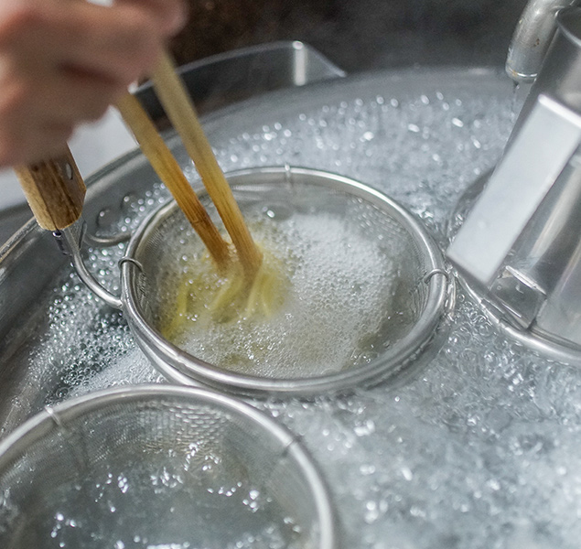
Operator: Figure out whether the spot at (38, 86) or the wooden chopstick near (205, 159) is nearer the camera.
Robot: spot at (38, 86)
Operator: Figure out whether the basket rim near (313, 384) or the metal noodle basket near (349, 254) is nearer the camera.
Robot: basket rim
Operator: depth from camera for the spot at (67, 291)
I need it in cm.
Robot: 44.7
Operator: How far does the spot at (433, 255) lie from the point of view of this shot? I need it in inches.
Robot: 16.8
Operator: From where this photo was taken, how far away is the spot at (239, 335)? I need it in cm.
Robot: 41.9
